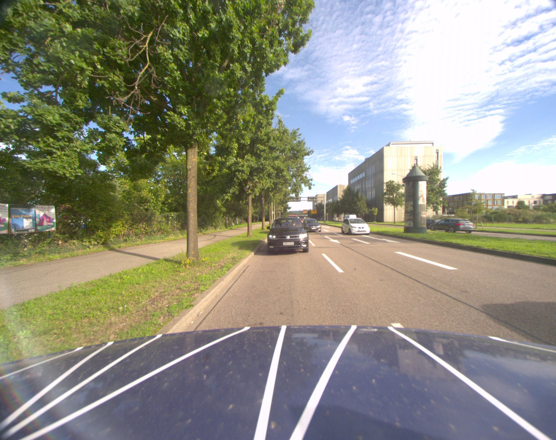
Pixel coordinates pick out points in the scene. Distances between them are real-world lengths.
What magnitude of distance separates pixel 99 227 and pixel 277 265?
8044 millimetres

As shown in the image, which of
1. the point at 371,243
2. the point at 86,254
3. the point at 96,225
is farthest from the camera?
the point at 371,243

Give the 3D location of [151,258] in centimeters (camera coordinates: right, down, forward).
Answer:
(-499, 152, 843)

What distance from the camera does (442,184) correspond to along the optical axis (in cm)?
3344

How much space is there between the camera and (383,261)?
296 inches

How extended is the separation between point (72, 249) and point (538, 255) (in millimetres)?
16288

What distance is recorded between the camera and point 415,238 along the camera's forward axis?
41.3 ft

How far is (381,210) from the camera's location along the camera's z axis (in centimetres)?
6532

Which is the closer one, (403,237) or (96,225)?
(96,225)

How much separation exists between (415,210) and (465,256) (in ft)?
26.7

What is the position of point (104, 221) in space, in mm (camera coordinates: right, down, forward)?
(-7730, 91, 9551)

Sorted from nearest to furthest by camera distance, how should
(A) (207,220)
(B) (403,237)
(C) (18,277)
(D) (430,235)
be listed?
(C) (18,277), (B) (403,237), (D) (430,235), (A) (207,220)

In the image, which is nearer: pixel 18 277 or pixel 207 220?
pixel 18 277

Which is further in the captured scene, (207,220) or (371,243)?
(207,220)

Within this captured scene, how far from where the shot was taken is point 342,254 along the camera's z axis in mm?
9264

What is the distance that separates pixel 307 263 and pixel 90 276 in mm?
6498

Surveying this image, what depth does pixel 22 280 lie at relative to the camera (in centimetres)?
542

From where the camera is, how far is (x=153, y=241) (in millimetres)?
12556

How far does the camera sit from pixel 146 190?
1611 centimetres

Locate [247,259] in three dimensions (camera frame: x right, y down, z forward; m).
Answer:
(-1.18, 1.57, 8.22)

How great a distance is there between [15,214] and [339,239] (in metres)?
15.4

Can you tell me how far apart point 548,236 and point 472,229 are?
555cm

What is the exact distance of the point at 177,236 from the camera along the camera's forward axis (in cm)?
1536
